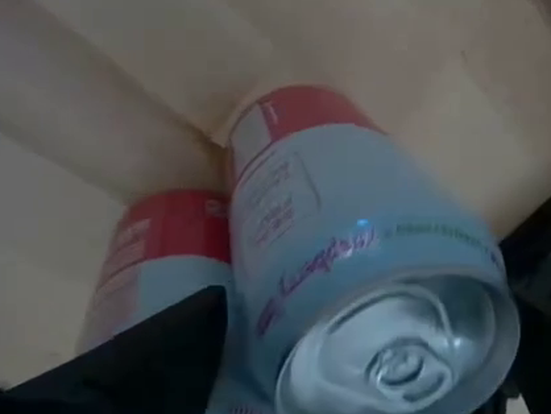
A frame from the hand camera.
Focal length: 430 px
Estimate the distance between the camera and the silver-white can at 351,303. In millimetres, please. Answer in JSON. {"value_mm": 80}
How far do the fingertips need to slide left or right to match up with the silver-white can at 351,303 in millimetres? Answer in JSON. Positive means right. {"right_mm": -4}
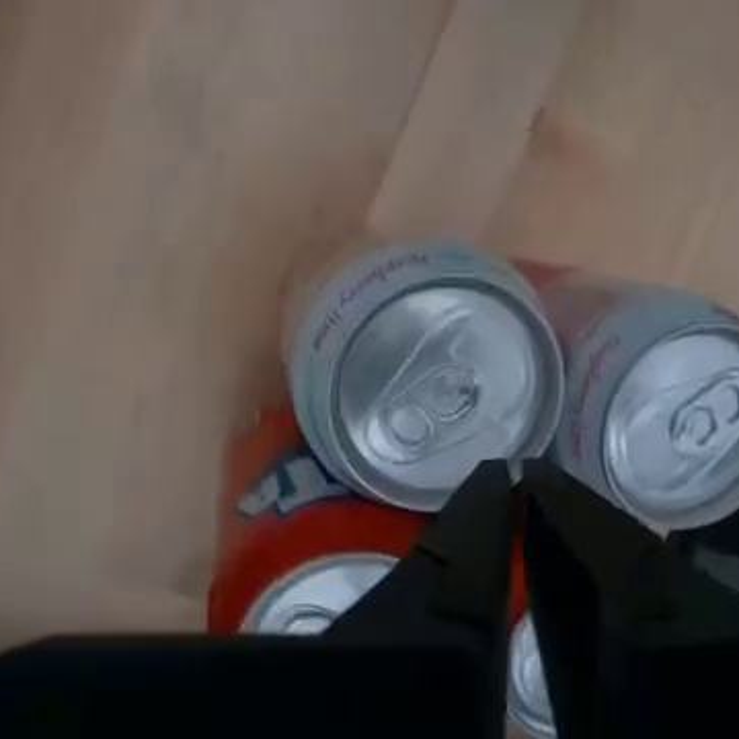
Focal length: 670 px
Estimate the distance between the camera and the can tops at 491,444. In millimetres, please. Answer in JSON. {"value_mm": 153}
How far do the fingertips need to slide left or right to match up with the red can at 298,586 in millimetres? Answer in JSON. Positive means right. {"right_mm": -44}
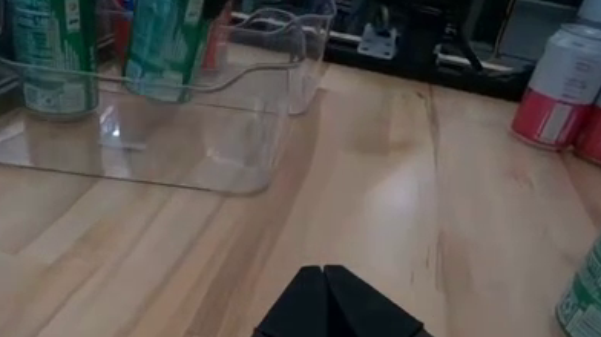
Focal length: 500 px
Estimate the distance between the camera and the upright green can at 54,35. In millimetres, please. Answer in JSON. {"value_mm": 390}
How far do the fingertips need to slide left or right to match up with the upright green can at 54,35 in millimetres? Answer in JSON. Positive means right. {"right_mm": -183}
